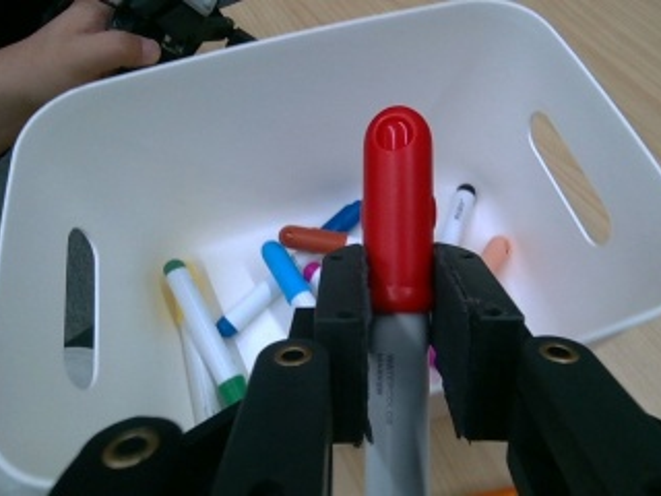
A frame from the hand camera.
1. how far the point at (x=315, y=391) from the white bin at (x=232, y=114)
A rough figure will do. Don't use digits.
Twenty-three centimetres.
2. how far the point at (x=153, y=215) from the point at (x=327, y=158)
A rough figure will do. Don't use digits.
Twelve centimetres.
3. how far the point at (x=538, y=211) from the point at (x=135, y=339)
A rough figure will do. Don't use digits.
Twenty-four centimetres.
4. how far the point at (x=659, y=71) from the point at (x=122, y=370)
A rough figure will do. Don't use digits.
Forty-eight centimetres.
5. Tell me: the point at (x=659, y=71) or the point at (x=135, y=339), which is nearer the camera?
The point at (x=135, y=339).
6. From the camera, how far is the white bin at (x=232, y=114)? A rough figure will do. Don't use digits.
Twenty-six centimetres.
